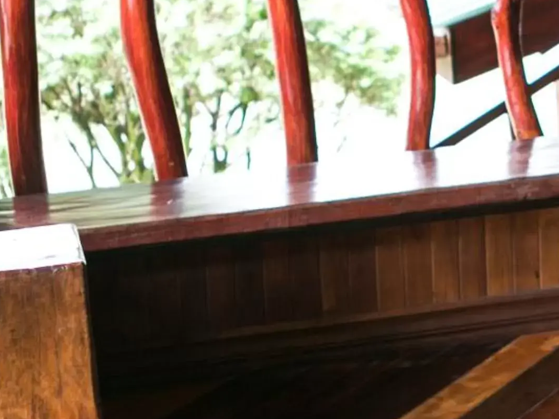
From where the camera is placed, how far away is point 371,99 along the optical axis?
379 inches

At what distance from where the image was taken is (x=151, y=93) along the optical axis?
2.77 meters

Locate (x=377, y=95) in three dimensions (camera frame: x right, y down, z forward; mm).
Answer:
(644, -751, 9639)

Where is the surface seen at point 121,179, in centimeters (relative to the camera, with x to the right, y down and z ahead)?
(-87, -17, 823)

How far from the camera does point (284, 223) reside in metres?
2.56

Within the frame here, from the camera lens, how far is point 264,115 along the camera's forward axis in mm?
9302

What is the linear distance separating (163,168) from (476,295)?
2.38 feet

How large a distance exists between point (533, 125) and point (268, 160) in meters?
6.67

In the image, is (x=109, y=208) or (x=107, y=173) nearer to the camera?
(x=109, y=208)

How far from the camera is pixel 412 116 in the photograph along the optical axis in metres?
2.85

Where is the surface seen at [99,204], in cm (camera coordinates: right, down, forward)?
(-32, -1, 267)

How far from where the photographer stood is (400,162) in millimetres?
2751

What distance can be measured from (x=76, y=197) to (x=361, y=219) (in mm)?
534

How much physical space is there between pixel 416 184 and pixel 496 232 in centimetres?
48

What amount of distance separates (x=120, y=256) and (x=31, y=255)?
1.73 meters

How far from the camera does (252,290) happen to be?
9.79 feet

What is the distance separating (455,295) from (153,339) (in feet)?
2.05

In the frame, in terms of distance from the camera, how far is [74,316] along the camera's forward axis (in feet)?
3.83

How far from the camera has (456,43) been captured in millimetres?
4438

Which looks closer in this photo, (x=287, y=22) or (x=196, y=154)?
(x=287, y=22)
